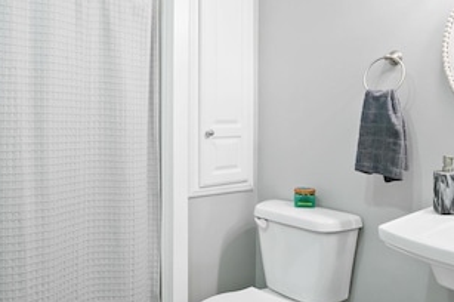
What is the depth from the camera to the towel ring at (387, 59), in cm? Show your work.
Edge pixels: (363, 73), (406, 72)
Physical size across the view ≈ 15.7 cm
Apparent size = sqrt((406 - 363)^2 + (73 - 72)^2) = 43 px
Focal length ≈ 420 px
Depth = focal length * physical size / apparent size = 420 * 15.7 / 43 = 153.3 cm
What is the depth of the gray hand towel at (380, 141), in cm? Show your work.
Edge pixels: (387, 89), (387, 181)
Physical size across the view ≈ 32.5 cm
Apparent size = 181 - 89 = 92 px
Depth = focal length * physical size / apparent size = 420 * 32.5 / 92 = 148.4 cm
